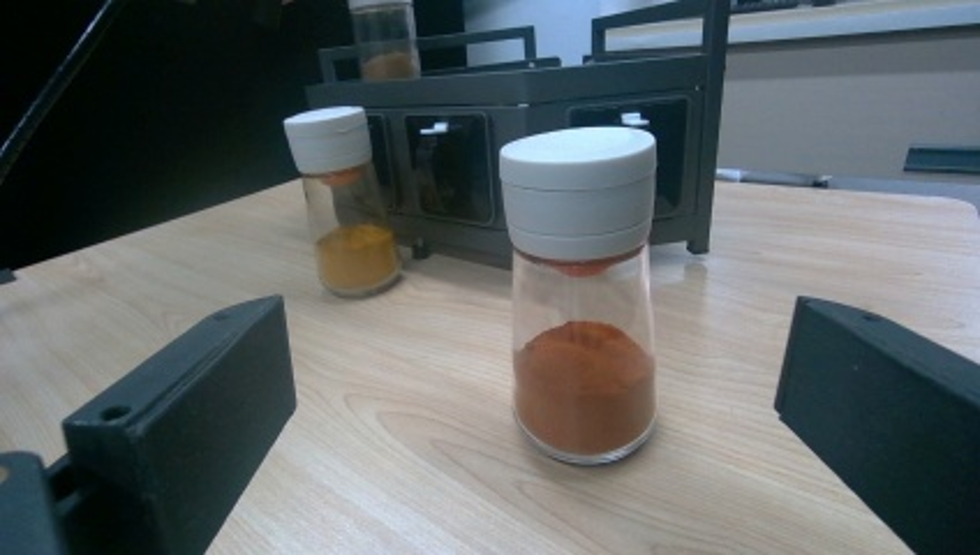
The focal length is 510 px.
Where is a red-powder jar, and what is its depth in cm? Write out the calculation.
Position in the image: (583, 297)
Endpoints: (511, 296), (650, 296)
Span in pixels = 650 - 511 = 139 px
Physical span ≈ 6.1 cm
Depth = focal length × physical span / span in pixels = 510 × 6.1 / 139 = 22.4 cm
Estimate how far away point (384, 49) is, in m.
0.510
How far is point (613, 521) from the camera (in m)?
0.214
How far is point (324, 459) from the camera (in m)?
0.266
